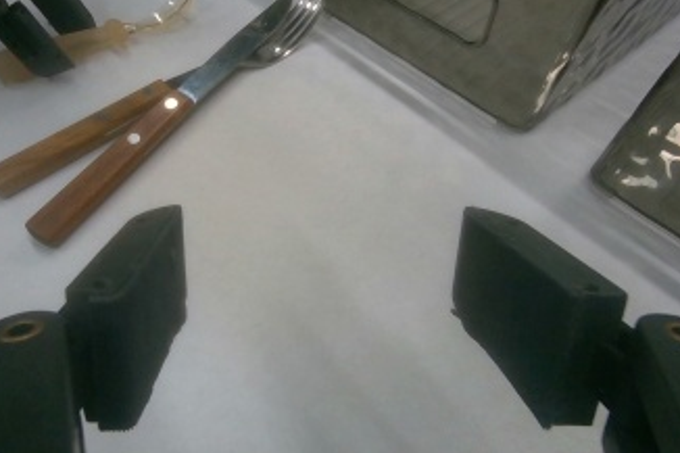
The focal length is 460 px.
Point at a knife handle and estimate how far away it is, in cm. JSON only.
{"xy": [65, 211], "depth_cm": 19.7}
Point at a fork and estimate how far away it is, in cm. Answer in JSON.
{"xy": [59, 149], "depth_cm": 21.9}
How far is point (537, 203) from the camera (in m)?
0.195
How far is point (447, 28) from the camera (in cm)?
21.4
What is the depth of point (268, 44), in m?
0.262
